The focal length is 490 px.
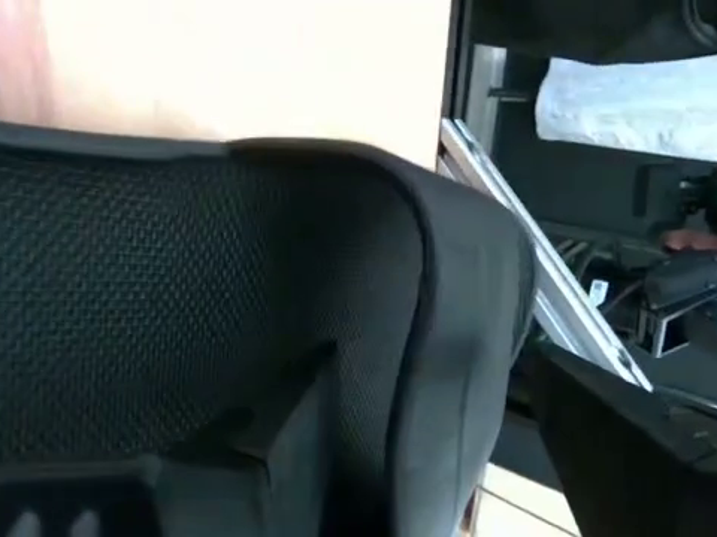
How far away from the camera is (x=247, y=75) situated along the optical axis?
13.9 centimetres

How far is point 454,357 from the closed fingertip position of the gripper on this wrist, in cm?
1.3

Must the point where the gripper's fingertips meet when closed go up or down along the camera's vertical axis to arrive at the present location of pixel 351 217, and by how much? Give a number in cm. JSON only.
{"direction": "up", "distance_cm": 3.1}

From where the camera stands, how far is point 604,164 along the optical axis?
5.924 feet

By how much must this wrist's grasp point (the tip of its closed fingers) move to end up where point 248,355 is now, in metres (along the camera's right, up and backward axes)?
(-0.042, 0.000, -0.002)

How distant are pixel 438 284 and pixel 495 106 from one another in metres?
2.103

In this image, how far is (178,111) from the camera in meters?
0.125

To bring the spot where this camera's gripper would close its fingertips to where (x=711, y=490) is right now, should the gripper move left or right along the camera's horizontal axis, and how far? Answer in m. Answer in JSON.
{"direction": "right", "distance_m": 0.022}

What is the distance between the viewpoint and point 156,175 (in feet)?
0.319

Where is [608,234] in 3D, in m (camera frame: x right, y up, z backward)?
(0.999, 0.134, -1.861)

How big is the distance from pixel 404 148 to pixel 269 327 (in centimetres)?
12.2

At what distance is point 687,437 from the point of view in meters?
0.061

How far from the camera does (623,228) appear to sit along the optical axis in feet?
5.988

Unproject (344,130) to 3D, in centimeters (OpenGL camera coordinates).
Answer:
(-0.5, 5.0, -17.6)

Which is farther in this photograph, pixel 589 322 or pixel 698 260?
pixel 698 260

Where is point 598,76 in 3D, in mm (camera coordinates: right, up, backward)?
(855, 684, -1664)

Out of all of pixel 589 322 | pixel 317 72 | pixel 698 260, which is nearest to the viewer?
pixel 317 72

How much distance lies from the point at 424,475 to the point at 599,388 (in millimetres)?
38

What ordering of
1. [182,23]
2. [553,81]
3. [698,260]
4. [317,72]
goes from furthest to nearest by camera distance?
1. [553,81]
2. [698,260]
3. [317,72]
4. [182,23]

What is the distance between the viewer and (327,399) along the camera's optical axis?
8.9 centimetres

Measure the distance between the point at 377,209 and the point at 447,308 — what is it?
29mm

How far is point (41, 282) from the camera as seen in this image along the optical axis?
0.287ft

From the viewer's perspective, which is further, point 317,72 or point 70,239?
point 317,72

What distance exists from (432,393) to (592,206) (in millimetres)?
2024

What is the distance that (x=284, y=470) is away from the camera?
6.6 cm

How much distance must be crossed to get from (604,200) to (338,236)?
2.004 meters

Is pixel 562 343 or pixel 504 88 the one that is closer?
pixel 562 343
